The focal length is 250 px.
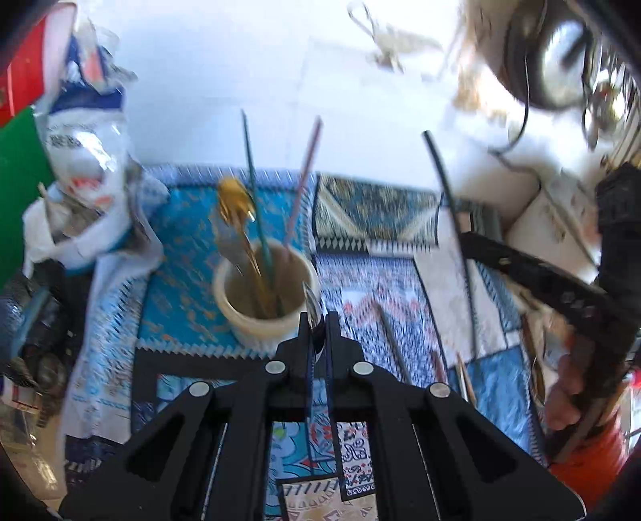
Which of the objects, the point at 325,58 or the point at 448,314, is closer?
the point at 325,58

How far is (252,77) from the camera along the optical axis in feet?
0.76

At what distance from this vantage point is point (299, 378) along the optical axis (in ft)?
0.25

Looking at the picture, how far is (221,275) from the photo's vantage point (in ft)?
0.66

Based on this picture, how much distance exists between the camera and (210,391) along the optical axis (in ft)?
0.21

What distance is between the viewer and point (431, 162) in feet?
1.20

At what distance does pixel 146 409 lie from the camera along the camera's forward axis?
0.18m

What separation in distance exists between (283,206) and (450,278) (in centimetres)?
31.0

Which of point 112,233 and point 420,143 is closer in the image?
point 112,233

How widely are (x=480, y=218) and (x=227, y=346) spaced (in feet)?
1.72

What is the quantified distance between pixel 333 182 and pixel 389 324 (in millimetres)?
229

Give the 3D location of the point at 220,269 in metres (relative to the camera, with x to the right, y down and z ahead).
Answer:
(-0.089, 0.010, 0.205)

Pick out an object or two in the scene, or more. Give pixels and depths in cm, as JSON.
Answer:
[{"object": "silver spoon", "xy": [313, 309], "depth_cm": 12.5}, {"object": "cream utensil cup", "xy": [257, 325], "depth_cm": 18.3}, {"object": "gold spoon", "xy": [234, 204], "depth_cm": 20.6}]

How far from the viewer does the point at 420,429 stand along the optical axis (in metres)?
0.06

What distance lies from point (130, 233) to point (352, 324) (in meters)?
0.32

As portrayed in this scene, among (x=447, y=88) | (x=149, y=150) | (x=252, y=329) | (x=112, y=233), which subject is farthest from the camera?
(x=149, y=150)

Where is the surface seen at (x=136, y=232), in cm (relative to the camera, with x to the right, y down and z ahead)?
(-23.7, -3.4, 25.0)

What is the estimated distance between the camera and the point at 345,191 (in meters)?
0.39
